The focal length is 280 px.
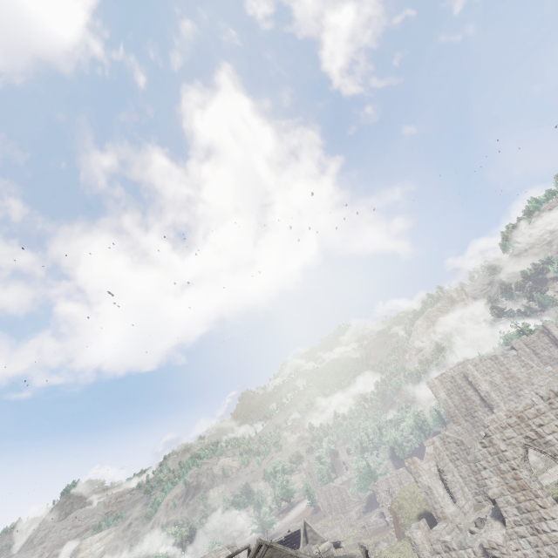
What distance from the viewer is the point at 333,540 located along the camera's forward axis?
39031 millimetres

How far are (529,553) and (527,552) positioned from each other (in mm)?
114

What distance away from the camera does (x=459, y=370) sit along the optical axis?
3666 centimetres

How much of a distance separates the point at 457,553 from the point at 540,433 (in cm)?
976

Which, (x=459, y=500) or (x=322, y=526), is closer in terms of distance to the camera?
(x=459, y=500)

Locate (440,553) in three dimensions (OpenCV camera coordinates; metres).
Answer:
(10.91, 18.49, 18.81)

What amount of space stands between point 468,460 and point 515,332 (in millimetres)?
28995

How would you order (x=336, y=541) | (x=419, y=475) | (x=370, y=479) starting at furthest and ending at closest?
1. (x=370, y=479)
2. (x=336, y=541)
3. (x=419, y=475)

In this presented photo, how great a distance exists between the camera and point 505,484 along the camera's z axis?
668 inches

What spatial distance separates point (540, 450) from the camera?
1609cm

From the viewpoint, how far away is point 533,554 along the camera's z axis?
51.3ft

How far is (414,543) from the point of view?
64.8ft

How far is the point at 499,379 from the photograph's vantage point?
110ft

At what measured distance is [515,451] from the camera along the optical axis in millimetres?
16875

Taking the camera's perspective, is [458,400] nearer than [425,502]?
No

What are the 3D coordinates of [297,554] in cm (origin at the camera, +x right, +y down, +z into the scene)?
(136, 2006, 2028)

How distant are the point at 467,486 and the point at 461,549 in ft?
34.0

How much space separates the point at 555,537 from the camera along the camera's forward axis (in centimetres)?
1512

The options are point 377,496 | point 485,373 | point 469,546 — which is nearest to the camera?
point 469,546

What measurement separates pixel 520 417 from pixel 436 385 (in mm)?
22949

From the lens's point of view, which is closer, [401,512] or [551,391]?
[551,391]

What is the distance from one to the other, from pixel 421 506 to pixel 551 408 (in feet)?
65.1

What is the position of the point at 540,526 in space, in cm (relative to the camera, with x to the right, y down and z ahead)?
(1464, 1382, 1559)
